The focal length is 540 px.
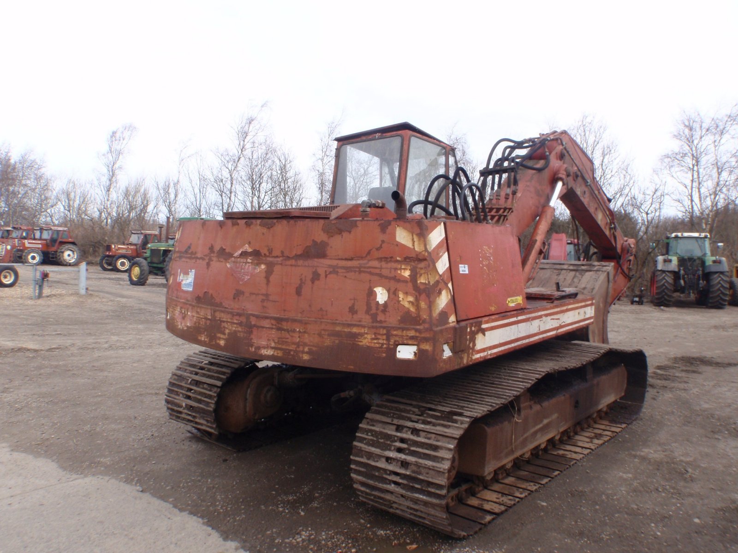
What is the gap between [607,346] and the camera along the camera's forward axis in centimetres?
491

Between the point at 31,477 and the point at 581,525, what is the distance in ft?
11.4

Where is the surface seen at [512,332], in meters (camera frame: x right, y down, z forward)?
(0.93, 0.36, 3.49)

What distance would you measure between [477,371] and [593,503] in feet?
3.51

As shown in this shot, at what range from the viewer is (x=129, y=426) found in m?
4.65

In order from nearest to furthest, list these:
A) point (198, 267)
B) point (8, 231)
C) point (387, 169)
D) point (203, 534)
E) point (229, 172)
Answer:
point (203, 534)
point (198, 267)
point (387, 169)
point (229, 172)
point (8, 231)

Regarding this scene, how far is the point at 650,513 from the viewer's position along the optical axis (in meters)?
3.24

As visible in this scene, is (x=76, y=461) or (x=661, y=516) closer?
(x=661, y=516)

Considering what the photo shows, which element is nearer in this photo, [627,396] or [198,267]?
[198,267]

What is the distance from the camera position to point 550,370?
3.74 meters

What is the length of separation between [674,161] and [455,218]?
3014cm

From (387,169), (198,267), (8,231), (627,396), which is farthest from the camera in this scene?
(8,231)

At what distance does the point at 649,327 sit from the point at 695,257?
664 cm

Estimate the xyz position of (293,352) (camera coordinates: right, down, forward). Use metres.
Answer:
(-0.42, 0.42, 3.00)

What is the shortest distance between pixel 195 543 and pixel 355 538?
0.84m

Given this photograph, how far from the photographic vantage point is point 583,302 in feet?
15.6

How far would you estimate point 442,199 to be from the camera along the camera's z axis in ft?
14.7

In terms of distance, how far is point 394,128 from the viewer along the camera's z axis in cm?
411

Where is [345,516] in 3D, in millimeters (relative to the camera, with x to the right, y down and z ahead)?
(-138, 1400, 3148)

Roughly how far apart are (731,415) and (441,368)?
161 inches

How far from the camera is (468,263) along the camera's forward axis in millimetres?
3184

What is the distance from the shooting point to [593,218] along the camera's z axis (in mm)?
6219

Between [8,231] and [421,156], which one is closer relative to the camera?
[421,156]
